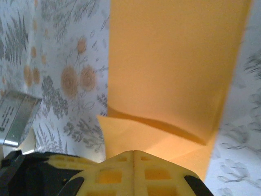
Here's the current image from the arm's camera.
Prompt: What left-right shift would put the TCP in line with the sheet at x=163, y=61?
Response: 2 centimetres right.

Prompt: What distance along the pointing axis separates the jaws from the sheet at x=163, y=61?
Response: 5 centimetres.

